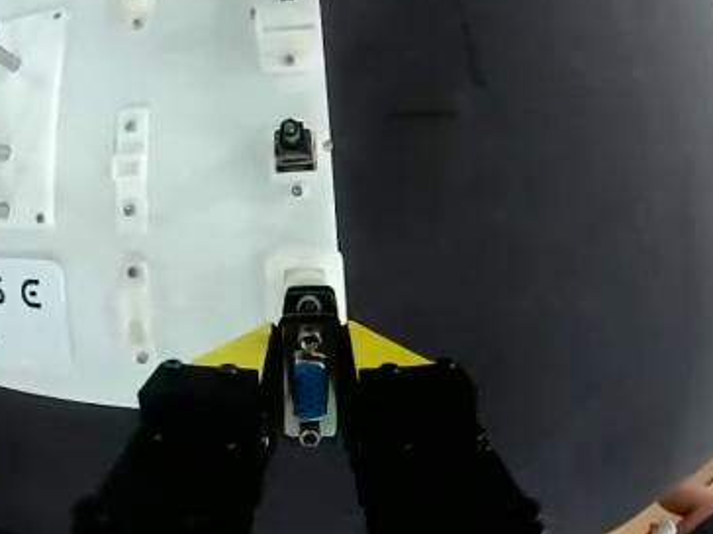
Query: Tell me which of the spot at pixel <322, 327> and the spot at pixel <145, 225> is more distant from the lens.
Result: The spot at pixel <145, 225>.
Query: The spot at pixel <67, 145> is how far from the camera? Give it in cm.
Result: 16.1 cm.
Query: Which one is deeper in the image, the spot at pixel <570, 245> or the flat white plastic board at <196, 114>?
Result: The spot at pixel <570, 245>.
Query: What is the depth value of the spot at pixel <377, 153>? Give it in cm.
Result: 19.6 cm.
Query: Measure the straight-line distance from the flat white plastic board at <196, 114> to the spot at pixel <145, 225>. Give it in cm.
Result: 5.7 cm.
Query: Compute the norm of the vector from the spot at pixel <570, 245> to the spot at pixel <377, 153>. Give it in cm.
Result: 12.6 cm.
